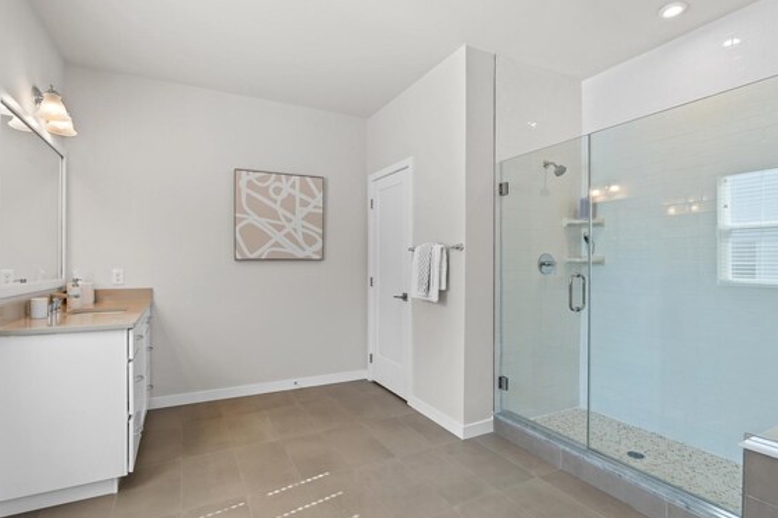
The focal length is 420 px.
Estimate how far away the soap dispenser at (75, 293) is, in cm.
289.1
